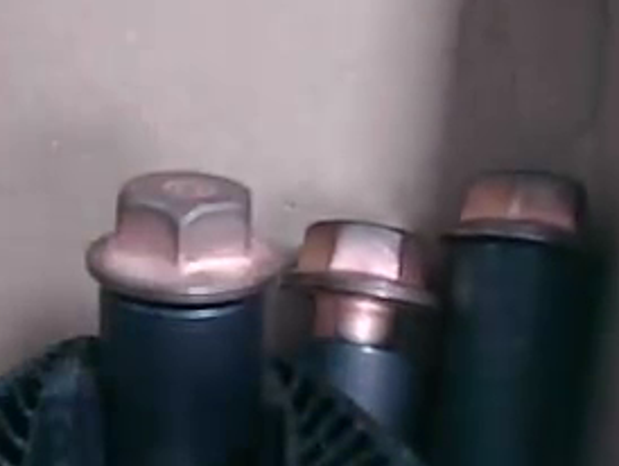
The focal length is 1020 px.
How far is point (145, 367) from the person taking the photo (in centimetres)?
11.4

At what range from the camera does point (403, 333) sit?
129 millimetres

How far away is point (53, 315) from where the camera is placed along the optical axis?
0.481 ft

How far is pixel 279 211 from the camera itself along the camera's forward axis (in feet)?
0.489

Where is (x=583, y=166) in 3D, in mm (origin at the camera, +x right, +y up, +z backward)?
(38, 9, -148)

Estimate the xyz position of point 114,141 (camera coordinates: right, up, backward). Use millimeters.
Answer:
(-30, 14, -152)

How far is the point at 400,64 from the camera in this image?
0.153m

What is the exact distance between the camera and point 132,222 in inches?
4.43

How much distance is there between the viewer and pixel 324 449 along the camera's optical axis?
112 mm

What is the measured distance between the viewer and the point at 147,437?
4.56 inches

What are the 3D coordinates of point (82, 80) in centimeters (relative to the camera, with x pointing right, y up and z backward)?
(-3.5, 2.4, -15.4)

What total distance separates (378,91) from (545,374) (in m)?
0.049

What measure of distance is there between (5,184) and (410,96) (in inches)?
2.45

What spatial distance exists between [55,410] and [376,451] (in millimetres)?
37

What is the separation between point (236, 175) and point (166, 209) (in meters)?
0.041

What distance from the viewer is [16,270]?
0.148 meters

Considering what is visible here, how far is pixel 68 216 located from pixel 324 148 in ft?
0.129

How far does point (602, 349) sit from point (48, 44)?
0.301 ft
